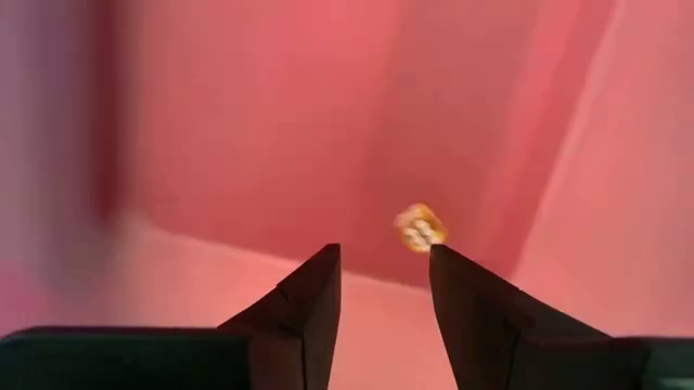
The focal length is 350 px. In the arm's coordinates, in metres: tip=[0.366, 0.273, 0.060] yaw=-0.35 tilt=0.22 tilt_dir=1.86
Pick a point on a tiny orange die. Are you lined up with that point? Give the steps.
Tiny orange die: pixel (420, 230)
Where the gripper would land: (387, 222)
Gap right in the image ≈ 0.015 m
Gap up in the image ≈ -0.003 m
Image right, in the arm's axes = (cos(yaw), sin(yaw)) = (cos(-0.35), sin(-0.35)) = (0.939, -0.343)
Image up, in the arm's axes = (-sin(yaw), cos(yaw)) = (0.343, 0.939)
Move = gap right × image right + gap up × image up = 0.015 × (0.939, -0.343) + (-0.003) × (0.343, 0.939) = (0.013, -0.008) m
Goal = tip + move = (0.366, 0.273) + (0.013, -0.008) = (0.379, 0.265) m
Distance to move = √(0.013² + (-0.008)²) = 0.015 m
Lined up (within 0.02 m)? 0.015 < 0.02, so yes
